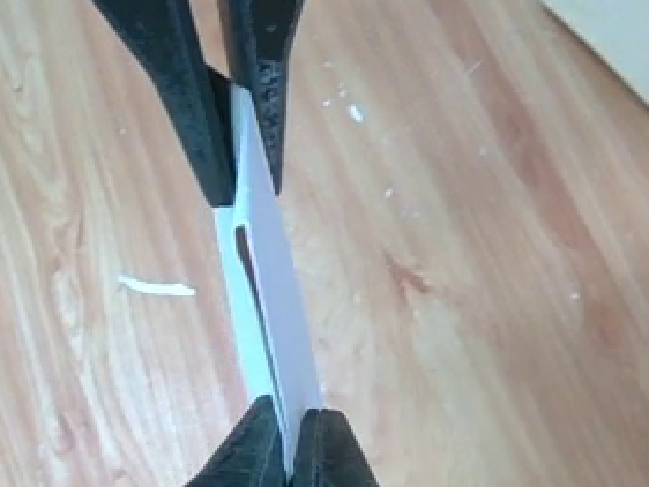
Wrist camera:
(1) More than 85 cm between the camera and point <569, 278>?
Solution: No.
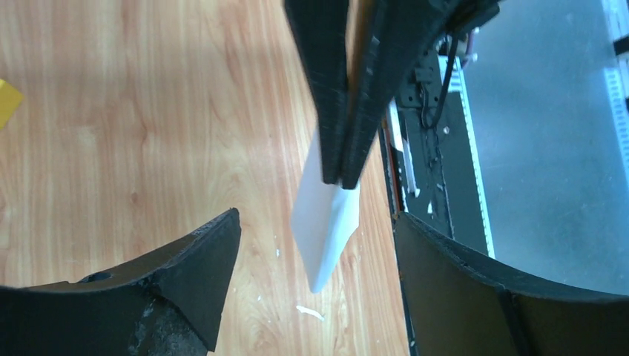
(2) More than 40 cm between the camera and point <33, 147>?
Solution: No.
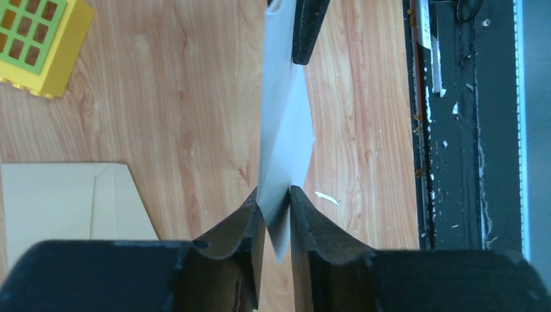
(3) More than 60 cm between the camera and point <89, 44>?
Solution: No.
